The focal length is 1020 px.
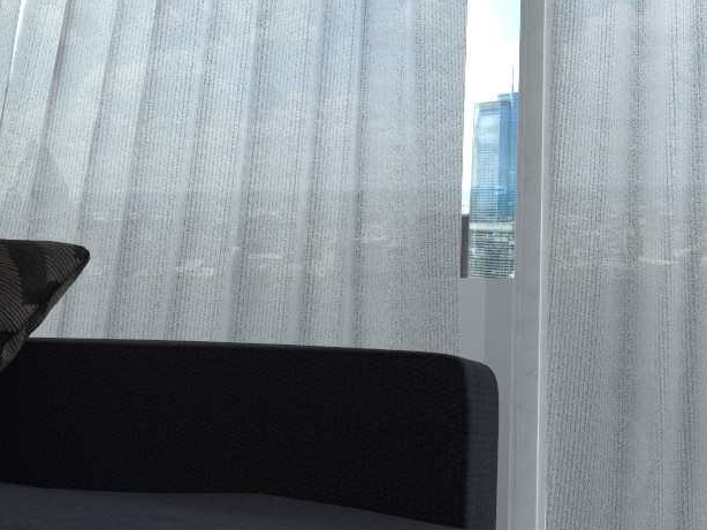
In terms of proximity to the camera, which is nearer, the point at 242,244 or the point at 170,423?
the point at 170,423

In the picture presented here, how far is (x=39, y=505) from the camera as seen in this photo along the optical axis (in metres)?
0.91

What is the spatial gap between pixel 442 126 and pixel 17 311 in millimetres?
931

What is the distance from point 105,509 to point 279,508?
21 centimetres

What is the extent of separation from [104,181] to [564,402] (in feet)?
3.68

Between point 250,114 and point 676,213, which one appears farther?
point 250,114

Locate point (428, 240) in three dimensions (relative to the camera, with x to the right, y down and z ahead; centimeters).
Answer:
(15, -5, 198)

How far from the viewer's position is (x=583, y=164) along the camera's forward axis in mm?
1867

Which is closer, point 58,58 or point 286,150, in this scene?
point 286,150

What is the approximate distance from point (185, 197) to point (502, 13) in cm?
78

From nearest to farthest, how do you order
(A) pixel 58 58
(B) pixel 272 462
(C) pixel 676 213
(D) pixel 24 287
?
(B) pixel 272 462 < (D) pixel 24 287 < (C) pixel 676 213 < (A) pixel 58 58

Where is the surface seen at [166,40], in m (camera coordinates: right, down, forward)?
(-0.42, -0.50, 2.24)

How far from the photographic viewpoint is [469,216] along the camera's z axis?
208 centimetres

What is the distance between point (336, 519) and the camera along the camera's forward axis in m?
1.04

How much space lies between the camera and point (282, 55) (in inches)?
85.0

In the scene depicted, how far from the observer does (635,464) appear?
1725mm

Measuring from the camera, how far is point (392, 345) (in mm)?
1987

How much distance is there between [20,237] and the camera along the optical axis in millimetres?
2354

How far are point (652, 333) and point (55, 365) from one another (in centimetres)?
98

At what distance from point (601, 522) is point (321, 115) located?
95 cm

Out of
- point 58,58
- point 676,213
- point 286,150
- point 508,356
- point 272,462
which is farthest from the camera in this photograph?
point 58,58

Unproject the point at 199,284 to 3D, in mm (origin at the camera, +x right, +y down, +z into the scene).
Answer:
(-317, 37, 2154)

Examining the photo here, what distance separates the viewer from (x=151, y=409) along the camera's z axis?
1391 mm
